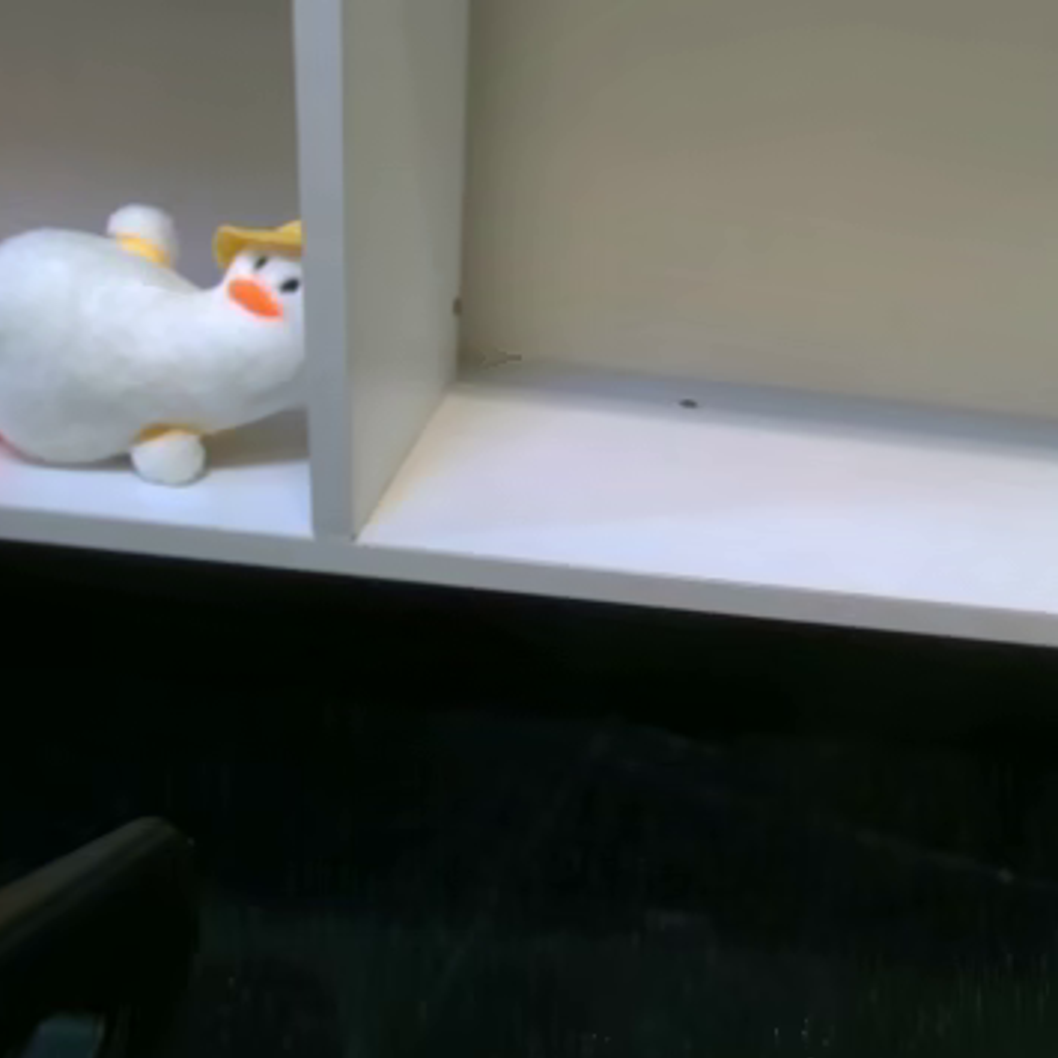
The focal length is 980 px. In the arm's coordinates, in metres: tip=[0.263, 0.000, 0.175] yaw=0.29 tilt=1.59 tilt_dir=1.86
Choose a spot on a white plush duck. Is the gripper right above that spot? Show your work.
White plush duck: pixel (129, 341)
Where the gripper would land: below the image
Error right in the image: about -0.167 m
Error up in the image: about 0.221 m
Image right, in the arm's axes = (cos(yaw), sin(yaw)) = (cos(0.29), sin(0.29)) = (0.958, 0.286)
Image up, in the arm's axes = (-sin(yaw), cos(yaw)) = (-0.286, 0.958)
Move = error right * image right + error up * image up = -0.167 * (0.958, 0.286) + 0.221 * (-0.286, 0.958) = (-0.223, 0.164) m
Target = tip + move = (0.263, 0.000) + (-0.223, 0.164) = (0.040, 0.164) m
Length of the move = sqrt((-0.223)^2 + 0.164^2) = 0.277 m
Lined up (within 0.02 m)? 0.277 >= 0.02, so no
